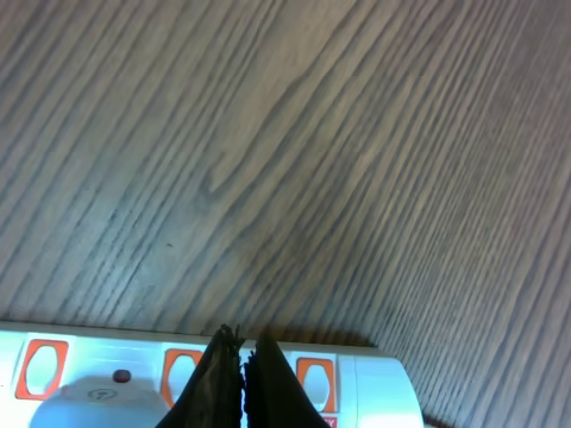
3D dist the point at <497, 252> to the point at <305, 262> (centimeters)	11.0
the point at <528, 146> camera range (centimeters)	23.5
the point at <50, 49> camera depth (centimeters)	18.9
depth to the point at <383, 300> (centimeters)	20.1
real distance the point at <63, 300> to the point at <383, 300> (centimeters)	15.6
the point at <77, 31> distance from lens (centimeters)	19.3
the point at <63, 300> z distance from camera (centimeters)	17.2
